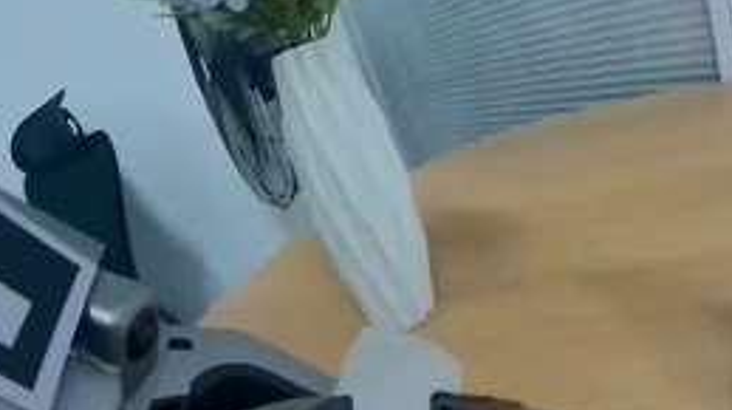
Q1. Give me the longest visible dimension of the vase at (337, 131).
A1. Roughly 0.207 m at its longest.

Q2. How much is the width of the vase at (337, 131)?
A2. Just about 0.068 m.

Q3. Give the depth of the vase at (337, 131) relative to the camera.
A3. 0.257 m from the camera.

